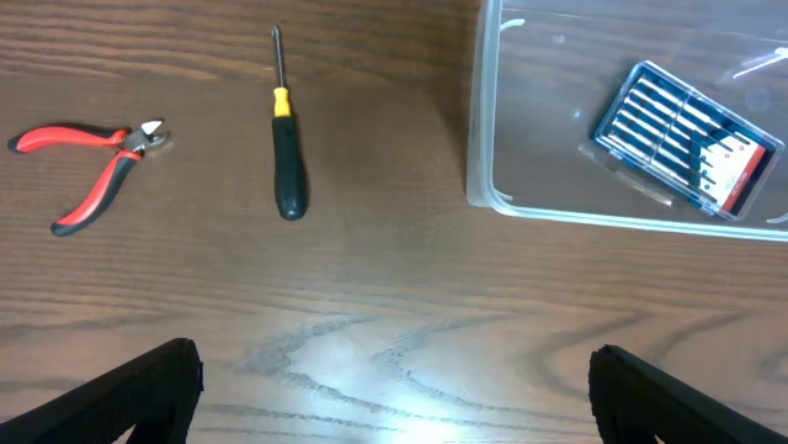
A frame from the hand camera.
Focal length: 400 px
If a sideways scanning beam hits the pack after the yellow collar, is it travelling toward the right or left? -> right
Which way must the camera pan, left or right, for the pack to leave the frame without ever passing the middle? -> left
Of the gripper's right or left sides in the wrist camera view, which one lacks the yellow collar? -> right
